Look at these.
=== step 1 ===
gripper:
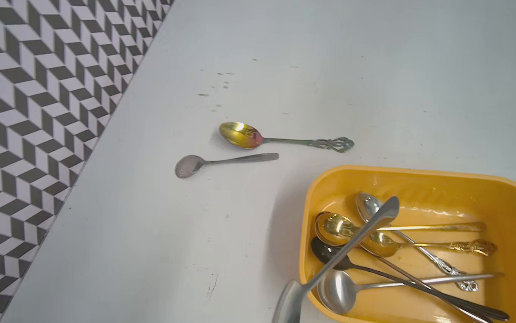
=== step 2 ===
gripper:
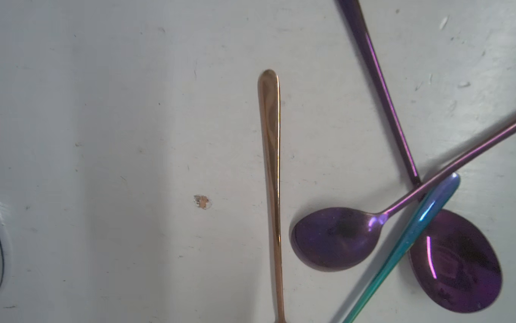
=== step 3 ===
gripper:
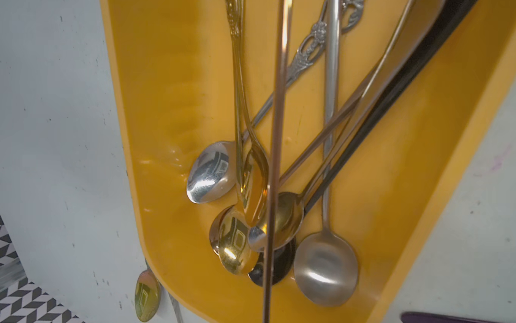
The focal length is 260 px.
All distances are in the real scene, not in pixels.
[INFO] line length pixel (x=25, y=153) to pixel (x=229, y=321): 16 inches.
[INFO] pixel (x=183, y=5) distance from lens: 6 inches.
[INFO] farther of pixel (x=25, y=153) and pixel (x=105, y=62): Pixel (x=25, y=153).
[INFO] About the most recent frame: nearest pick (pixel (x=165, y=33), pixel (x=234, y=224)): Pixel (x=165, y=33).
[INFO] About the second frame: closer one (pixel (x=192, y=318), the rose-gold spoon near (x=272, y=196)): The rose-gold spoon near (x=272, y=196).
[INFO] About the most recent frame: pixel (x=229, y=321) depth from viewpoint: 7 inches.
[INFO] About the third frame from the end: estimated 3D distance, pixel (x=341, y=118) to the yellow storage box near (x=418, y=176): 6 inches.
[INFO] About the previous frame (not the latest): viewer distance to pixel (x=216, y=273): 7 inches.
